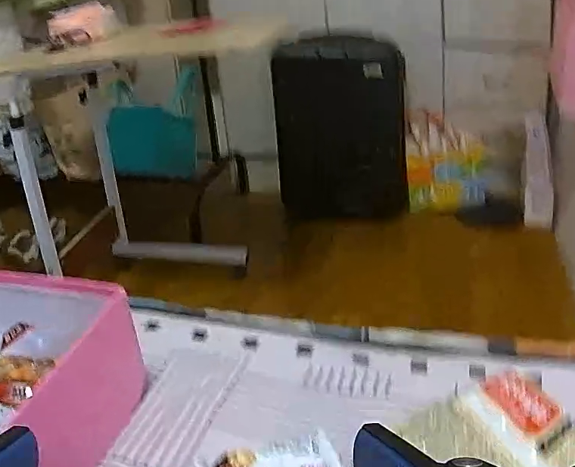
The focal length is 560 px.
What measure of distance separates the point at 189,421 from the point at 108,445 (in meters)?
0.072

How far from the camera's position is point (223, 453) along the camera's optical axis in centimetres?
38.8

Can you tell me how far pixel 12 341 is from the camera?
50.1cm

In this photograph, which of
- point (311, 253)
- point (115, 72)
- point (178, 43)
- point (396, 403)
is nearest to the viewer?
point (396, 403)

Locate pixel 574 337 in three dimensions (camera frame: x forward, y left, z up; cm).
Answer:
(119.7, -68.5, -21.9)

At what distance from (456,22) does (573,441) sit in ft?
4.860

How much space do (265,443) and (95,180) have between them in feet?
4.963

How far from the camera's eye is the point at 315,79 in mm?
1494

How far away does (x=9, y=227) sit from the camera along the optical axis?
1.755m

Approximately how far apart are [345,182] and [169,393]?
3.993ft

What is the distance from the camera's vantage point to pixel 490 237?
5.261 feet

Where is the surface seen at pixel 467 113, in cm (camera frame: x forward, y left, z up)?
(170.4, -57.5, 38.6)

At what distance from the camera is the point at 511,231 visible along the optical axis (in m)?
1.635

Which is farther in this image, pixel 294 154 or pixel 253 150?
pixel 253 150

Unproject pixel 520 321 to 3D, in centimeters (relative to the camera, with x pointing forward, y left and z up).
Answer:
(126.8, -56.6, -19.2)

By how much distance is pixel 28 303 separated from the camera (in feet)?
1.617

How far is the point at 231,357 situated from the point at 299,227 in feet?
3.825

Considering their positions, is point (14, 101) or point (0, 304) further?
point (14, 101)

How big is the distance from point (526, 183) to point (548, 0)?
22.53 inches

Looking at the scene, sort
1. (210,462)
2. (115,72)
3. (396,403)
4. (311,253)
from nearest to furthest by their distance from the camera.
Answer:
(210,462) → (396,403) → (311,253) → (115,72)

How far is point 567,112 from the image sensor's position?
122.4 cm

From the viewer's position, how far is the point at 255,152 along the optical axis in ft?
6.024

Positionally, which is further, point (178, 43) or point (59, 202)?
point (59, 202)
